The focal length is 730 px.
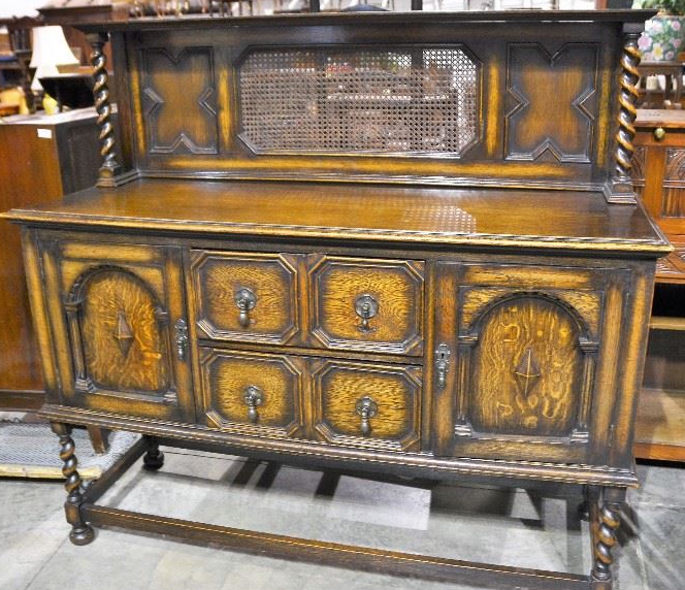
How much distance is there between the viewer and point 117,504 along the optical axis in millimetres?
2748

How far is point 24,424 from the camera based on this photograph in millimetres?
3228

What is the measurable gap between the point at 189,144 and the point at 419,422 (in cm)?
126

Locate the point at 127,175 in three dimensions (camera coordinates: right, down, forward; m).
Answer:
(-0.76, -0.42, 2.57)

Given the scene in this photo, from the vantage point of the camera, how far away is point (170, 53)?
248cm

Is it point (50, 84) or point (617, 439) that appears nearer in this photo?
point (617, 439)

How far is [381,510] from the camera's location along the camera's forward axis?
2678 millimetres

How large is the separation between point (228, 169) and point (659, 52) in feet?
7.19

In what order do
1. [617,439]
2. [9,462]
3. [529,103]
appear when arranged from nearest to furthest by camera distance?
[617,439], [529,103], [9,462]

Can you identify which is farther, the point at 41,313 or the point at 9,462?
the point at 9,462

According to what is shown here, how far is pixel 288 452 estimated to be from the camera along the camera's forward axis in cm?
218

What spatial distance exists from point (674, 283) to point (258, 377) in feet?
5.23

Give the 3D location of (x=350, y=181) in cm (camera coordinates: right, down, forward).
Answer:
(3, -38, 244)

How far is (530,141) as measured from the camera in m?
2.31

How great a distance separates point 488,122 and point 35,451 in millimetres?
2189

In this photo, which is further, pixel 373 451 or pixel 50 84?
pixel 50 84

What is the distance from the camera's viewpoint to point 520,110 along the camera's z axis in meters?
2.30

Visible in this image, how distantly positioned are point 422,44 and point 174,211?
93 cm

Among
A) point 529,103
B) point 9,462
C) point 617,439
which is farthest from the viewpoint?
point 9,462

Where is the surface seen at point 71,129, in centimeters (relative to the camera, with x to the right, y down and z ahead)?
(-105, -64, 282)

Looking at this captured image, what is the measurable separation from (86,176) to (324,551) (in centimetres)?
173

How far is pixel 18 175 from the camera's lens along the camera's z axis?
9.13ft

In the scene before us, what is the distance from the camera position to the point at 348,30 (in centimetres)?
231
